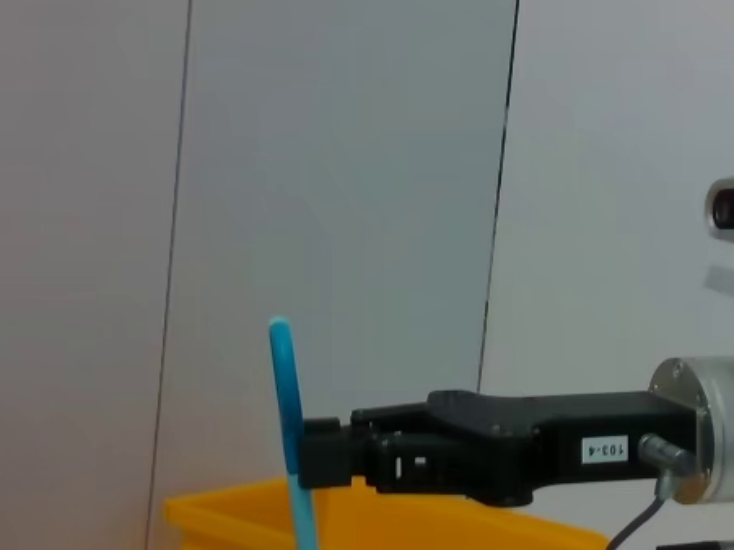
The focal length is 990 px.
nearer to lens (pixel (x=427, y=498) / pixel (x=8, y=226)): Pixel (x=8, y=226).
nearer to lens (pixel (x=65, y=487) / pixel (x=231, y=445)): Pixel (x=65, y=487).
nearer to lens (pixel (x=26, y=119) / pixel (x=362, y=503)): Pixel (x=26, y=119).
